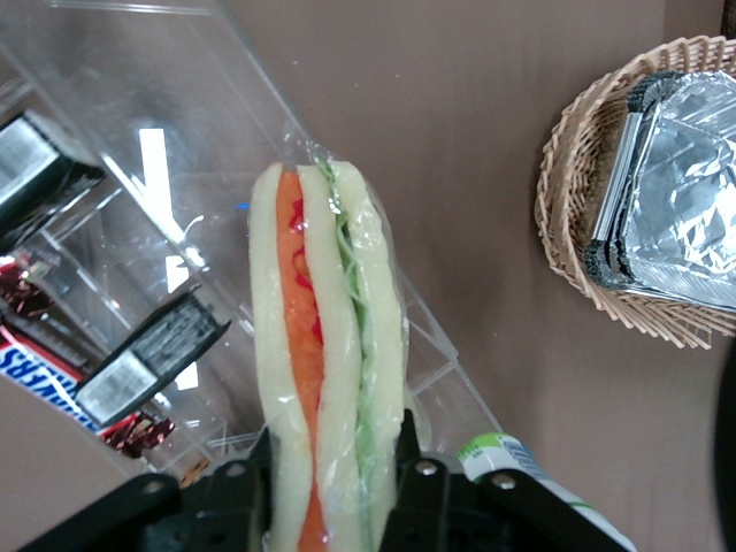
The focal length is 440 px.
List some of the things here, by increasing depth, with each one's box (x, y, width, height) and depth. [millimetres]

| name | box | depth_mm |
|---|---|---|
| white green tube | [458, 432, 178, 120] | 229 |
| clear plastic container | [0, 0, 499, 476] | 315 |
| wicker basket | [535, 37, 201, 311] | 338 |
| silver foil packet | [595, 72, 141, 237] | 356 |

